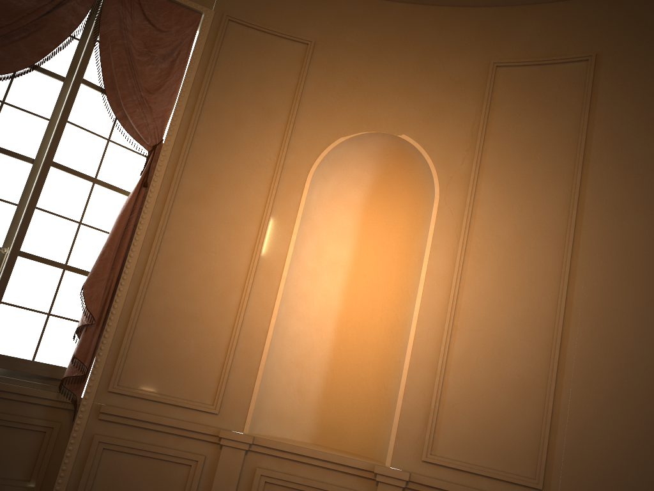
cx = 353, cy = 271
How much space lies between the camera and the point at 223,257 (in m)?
3.88

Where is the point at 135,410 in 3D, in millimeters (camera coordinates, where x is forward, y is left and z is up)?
(3581, 1379, -874)

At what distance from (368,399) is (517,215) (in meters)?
1.64

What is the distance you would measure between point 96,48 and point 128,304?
5.92 feet

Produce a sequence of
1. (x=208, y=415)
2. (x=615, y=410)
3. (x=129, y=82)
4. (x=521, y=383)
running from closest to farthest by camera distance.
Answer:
1. (x=615, y=410)
2. (x=521, y=383)
3. (x=208, y=415)
4. (x=129, y=82)

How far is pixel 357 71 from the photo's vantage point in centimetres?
427

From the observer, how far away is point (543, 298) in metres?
3.47

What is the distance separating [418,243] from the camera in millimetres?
4132

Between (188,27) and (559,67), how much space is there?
2.66 meters

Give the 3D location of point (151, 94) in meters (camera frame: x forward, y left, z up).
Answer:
(3.93, 1.40, 1.23)

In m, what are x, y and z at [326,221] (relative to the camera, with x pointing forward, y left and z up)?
(4.31, 0.21, 0.38)

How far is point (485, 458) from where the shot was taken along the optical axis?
333 centimetres

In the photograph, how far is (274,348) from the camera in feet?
12.7

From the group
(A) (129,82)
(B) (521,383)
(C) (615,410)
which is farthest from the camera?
(A) (129,82)

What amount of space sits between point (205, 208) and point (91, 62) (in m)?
1.27

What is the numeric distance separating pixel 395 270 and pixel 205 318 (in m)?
1.41

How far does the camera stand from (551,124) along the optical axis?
3799 millimetres

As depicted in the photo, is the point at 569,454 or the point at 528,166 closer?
the point at 569,454

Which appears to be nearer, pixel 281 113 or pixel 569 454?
pixel 569 454

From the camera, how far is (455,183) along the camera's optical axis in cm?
392

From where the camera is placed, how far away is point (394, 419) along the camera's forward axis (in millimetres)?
3564

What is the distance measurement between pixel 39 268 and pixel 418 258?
252cm
